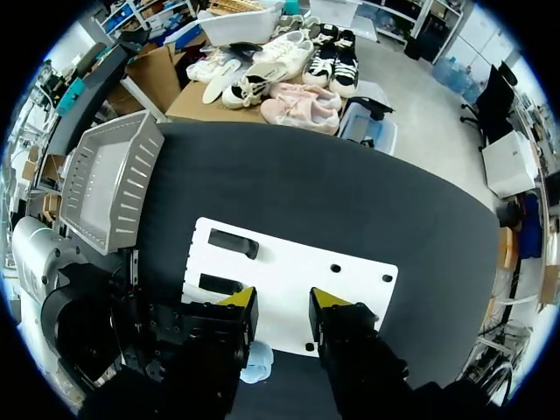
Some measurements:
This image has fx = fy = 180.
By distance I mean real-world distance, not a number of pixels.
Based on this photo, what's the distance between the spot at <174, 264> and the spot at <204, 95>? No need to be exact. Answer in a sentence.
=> The direct distance between the spot at <174, 264> and the spot at <204, 95> works out to 66 centimetres.
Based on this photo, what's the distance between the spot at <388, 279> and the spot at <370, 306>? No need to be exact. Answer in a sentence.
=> The direct distance between the spot at <388, 279> and the spot at <370, 306> works out to 5 centimetres.
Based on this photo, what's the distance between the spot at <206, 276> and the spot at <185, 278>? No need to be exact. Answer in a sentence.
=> The direct distance between the spot at <206, 276> and the spot at <185, 278> works out to 5 centimetres.
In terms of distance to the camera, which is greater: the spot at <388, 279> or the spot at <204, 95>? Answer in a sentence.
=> Checking the spot at <388, 279> against the spot at <204, 95>, the farther from the camera turns out to be the spot at <204, 95>.
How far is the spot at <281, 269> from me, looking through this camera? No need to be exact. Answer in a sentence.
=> The spot at <281, 269> is at a depth of 23 centimetres.
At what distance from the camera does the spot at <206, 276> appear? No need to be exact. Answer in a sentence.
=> From where the picture was taken, the spot at <206, 276> is about 21 centimetres away.
